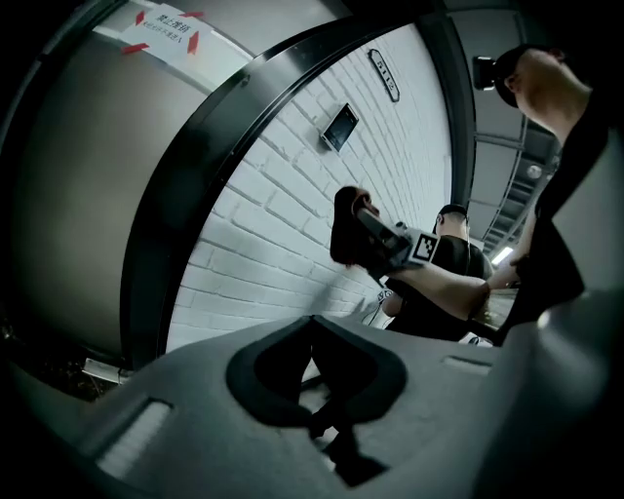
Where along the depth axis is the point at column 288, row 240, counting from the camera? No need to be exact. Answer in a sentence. That's 407 mm.
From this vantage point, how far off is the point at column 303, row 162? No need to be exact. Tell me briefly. Maybe 348 mm.
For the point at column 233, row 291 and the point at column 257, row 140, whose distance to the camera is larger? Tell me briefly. the point at column 233, row 291
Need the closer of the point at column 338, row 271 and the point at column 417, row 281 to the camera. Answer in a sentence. The point at column 417, row 281 is nearer.
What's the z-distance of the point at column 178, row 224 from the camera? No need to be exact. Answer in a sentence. The depth is 209 mm.
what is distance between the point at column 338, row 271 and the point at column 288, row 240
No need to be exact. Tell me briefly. Close to 294 mm.
